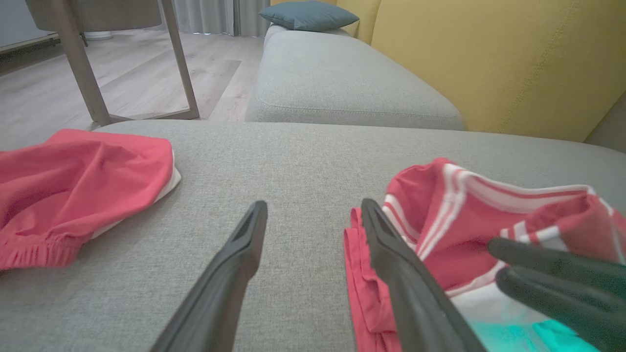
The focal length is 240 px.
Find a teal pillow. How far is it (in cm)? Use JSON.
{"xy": [314, 16], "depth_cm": 140.1}
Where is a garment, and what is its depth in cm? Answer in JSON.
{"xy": [81, 180], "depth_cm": 18.7}
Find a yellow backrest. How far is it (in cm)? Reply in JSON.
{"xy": [522, 57], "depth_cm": 50.7}
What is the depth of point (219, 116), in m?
1.211
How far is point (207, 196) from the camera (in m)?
0.229
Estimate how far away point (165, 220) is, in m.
0.203
